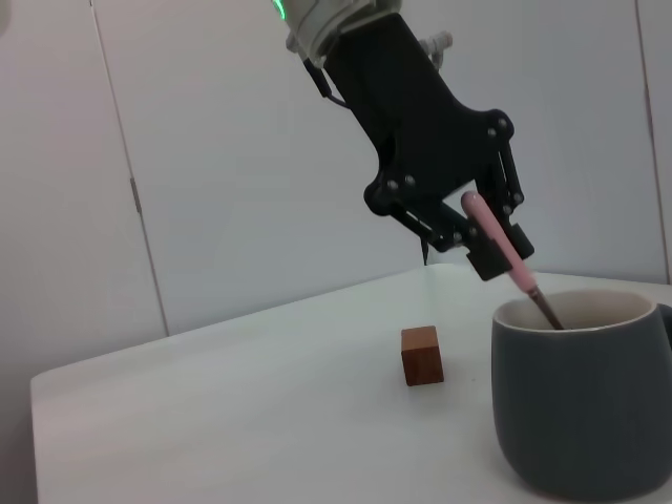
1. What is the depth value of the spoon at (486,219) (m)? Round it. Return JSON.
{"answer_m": 0.36}
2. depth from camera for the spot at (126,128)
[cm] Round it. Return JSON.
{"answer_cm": 79}
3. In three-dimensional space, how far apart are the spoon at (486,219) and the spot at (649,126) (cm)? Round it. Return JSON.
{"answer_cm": 37}
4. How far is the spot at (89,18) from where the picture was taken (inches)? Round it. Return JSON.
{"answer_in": 30}
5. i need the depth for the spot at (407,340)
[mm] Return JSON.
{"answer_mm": 520}
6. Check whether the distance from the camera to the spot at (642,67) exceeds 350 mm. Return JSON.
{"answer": true}
